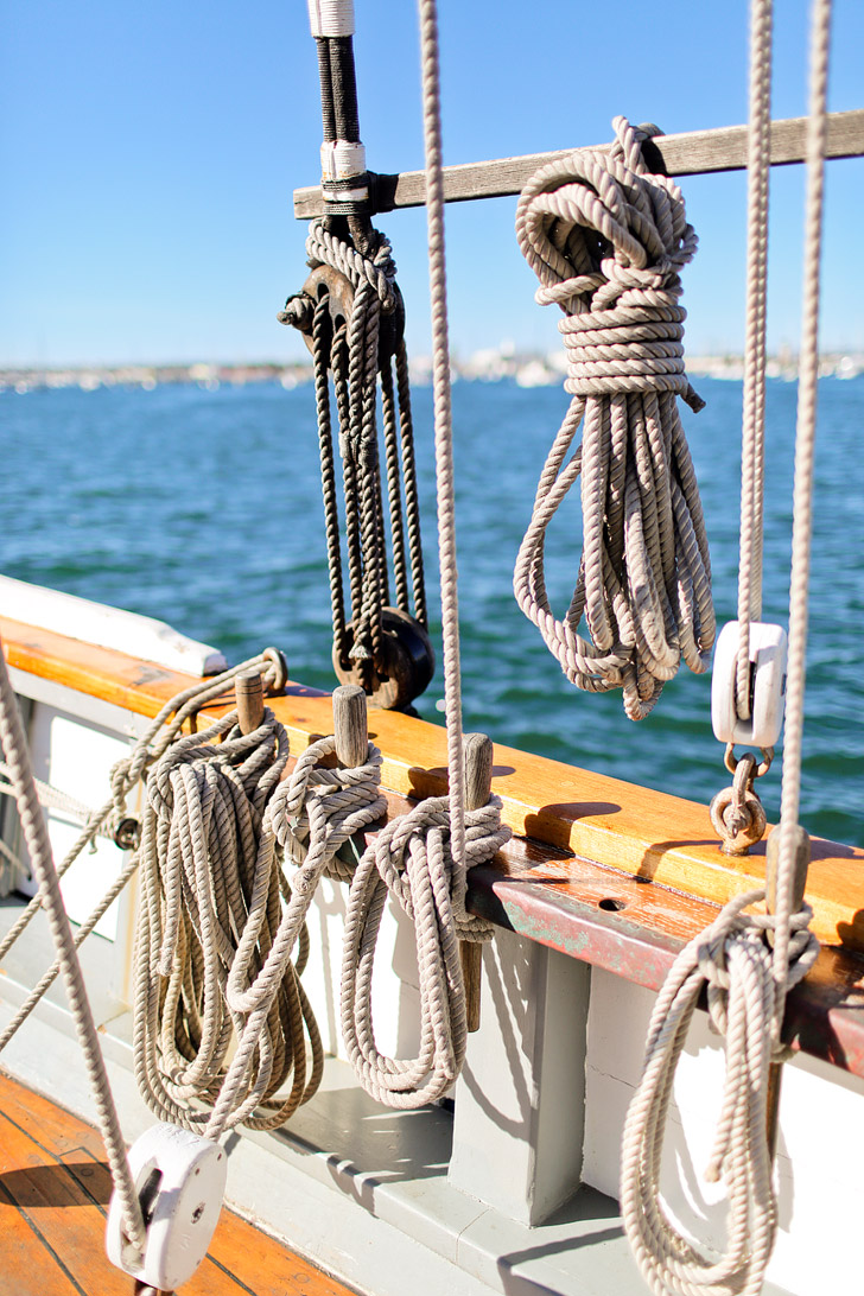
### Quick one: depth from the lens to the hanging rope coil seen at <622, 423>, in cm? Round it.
172 centimeters

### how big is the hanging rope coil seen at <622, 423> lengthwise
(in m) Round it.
0.64 meters

